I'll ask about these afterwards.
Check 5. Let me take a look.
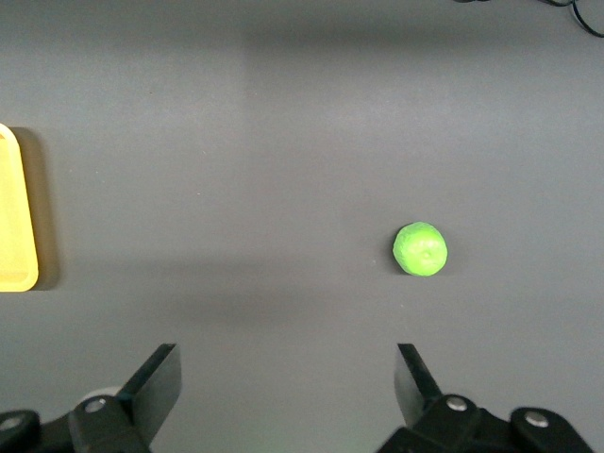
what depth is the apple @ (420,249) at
0.499 metres
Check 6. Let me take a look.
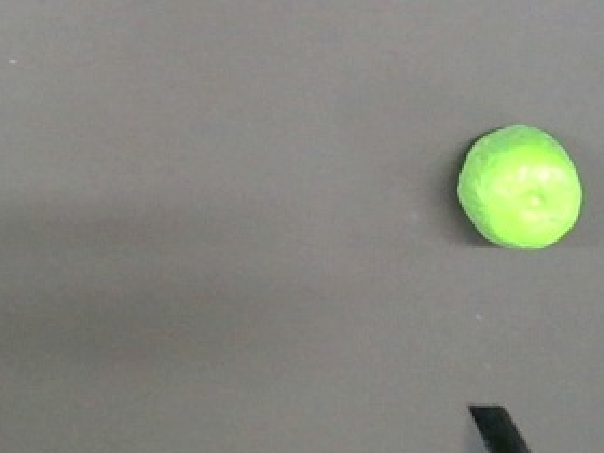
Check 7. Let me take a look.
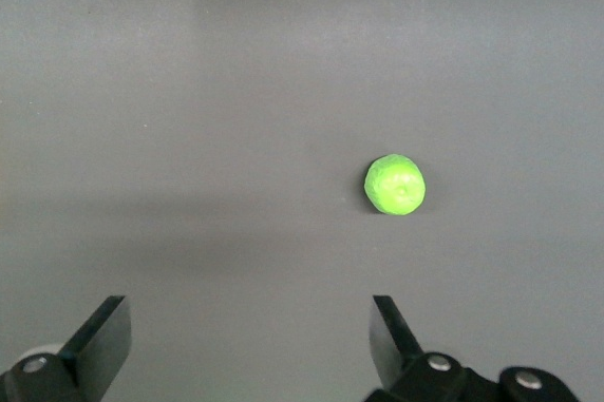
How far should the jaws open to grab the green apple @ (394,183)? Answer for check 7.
0.072 metres
